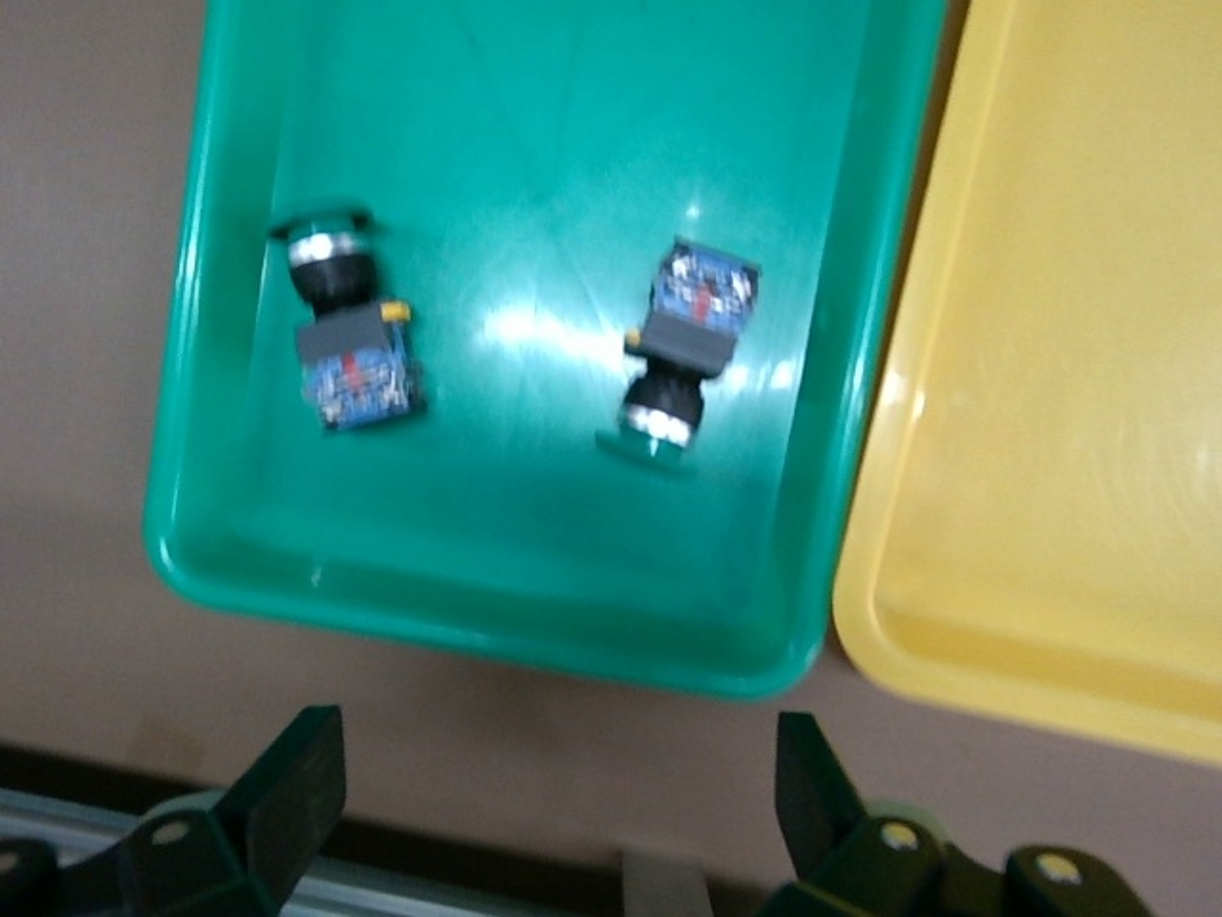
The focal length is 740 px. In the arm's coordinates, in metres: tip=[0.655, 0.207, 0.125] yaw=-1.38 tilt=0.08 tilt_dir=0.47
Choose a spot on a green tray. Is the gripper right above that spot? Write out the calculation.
Green tray: at (531, 144)
Where the gripper would land: (592, 603)
Gap right in the image ≈ -0.020 m
Gap up in the image ≈ 0.176 m
Image right, in the arm's axes = (cos(yaw), sin(yaw)) = (cos(-1.38), sin(-1.38)) = (0.190, -0.982)
Image up, in the arm's axes = (-sin(yaw), cos(yaw)) = (0.982, 0.190)
Move = gap right × image right + gap up × image up = -0.020 × (0.190, -0.982) + 0.176 × (0.982, 0.190) = (0.169, 0.053) m
Target = tip + move = (0.655, 0.207) + (0.169, 0.053) = (0.824, 0.260) m
Length of the move = √(0.169² + 0.053²) = 0.177 m
Lined up (within 0.02 m)? 0.177 ≥ 0.02, so no
